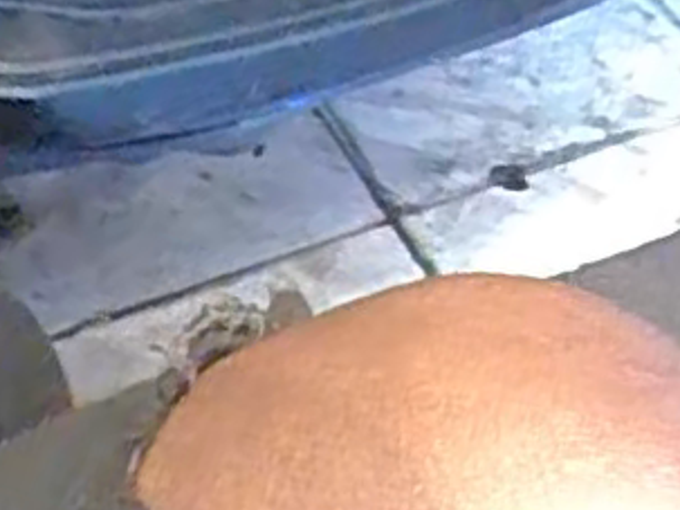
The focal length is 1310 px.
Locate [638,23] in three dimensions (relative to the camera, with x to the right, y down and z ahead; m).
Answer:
(0.234, -0.180, 1.027)

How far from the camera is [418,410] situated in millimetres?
162

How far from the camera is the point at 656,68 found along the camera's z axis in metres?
1.00

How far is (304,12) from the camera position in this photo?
57.8cm

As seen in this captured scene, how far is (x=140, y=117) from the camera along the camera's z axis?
55.5 cm

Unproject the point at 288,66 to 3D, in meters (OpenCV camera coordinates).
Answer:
(-0.021, -0.079, 0.565)

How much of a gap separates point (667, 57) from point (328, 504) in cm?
90.1

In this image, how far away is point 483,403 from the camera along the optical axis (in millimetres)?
160

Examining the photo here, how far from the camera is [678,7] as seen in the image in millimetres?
1074

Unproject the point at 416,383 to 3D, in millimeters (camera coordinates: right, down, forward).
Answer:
(10, 16, 167)

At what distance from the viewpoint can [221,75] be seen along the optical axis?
0.55m

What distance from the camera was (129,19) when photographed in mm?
559

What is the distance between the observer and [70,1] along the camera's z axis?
1.865 feet
